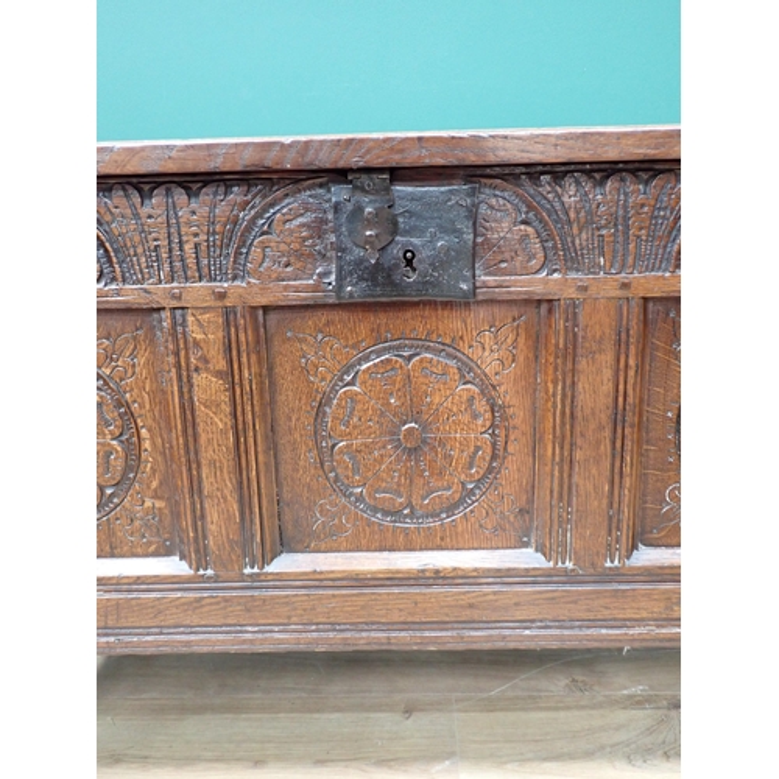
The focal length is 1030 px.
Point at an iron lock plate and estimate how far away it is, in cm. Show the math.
Pixel: (404, 239)
Edge pixels: (335, 231), (472, 248)
Apparent size = sqrt((472 - 335)^2 + (248 - 231)^2) = 138 px
Physical size: about 14.8 cm
Distance = focal length * physical size / apparent size = 1030 * 14.8 / 138 = 110.5 cm
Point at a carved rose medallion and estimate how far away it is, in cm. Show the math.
Pixel: (410, 432)
Edge pixels: (315, 429), (507, 433)
Apparent size = sqrt((507 - 315)^2 + (433 - 429)^2) = 192 px
Physical size: about 21.6 cm
Distance = focal length * physical size / apparent size = 1030 * 21.6 / 192 = 115.9 cm
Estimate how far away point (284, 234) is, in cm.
111.2
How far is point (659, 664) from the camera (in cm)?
137.1
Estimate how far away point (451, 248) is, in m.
1.105
